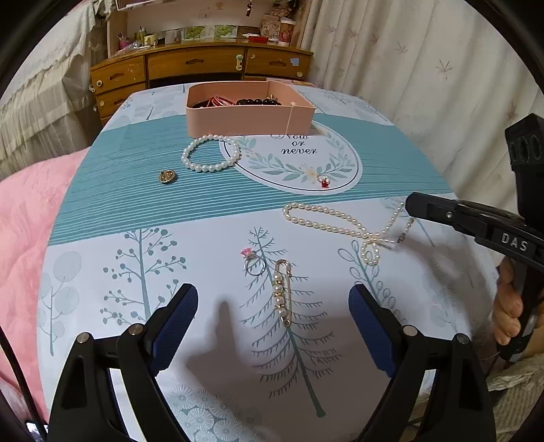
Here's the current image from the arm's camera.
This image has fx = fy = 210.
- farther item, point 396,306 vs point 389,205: Point 389,205
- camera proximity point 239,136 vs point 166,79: Point 239,136
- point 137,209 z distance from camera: 17.5 cm
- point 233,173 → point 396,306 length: 21.3 cm
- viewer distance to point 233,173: 21.9 cm
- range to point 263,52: 74.6 cm
